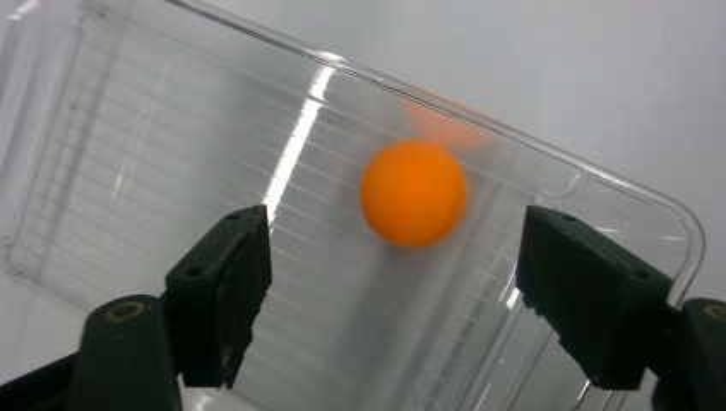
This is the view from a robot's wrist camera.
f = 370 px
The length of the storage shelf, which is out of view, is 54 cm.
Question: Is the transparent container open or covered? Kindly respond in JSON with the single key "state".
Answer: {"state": "open"}

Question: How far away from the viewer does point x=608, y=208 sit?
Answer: About 0.150 meters.

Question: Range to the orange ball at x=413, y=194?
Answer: About 0.121 meters.

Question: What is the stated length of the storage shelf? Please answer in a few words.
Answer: 54 cm

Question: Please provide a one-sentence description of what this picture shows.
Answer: A robotic gripper with two black fingers is positioned over a clear plastic bin containing an orange ball.

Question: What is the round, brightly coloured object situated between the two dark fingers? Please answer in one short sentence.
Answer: It is an orange ball.

